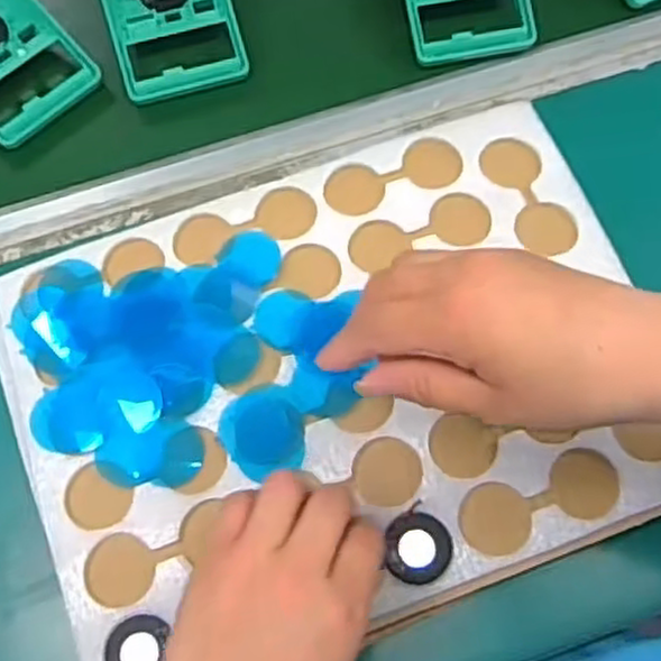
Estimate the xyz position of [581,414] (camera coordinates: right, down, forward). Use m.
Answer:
(0.088, 0.029, 0.276)

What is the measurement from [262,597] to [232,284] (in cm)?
18.7

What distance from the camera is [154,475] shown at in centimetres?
40.0

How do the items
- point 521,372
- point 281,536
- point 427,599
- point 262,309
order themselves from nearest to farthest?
point 521,372 < point 281,536 < point 427,599 < point 262,309

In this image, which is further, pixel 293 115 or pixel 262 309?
pixel 293 115

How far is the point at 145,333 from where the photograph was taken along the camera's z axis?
42.9 centimetres

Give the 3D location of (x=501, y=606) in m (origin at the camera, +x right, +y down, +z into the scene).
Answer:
(0.091, 0.147, 0.420)

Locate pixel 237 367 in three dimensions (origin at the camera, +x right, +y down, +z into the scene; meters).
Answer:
(-0.048, 0.019, 0.419)

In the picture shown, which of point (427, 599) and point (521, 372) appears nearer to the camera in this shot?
point (521, 372)

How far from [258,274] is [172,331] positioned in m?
0.055

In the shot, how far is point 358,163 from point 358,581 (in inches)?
9.84

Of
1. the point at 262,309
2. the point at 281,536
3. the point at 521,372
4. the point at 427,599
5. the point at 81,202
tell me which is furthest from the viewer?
the point at 81,202

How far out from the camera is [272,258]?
441mm

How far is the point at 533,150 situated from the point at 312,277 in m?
0.151

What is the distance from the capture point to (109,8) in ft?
1.747

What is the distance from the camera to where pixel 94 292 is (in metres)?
0.440

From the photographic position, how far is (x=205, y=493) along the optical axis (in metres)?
0.397

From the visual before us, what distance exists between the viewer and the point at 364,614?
11.98 inches

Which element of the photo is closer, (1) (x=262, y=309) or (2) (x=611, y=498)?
(2) (x=611, y=498)

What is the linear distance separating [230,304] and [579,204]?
20.3 cm

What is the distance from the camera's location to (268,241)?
1.459 feet

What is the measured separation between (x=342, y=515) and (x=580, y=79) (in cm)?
34.4

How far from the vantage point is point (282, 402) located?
1.340ft
